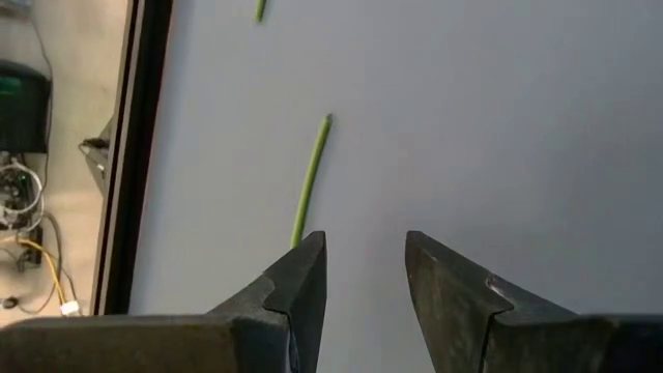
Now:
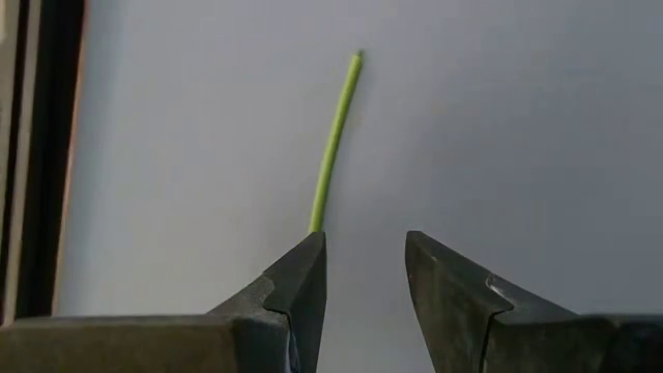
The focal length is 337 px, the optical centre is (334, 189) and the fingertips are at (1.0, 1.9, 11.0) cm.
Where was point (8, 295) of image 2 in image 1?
[103, 290]
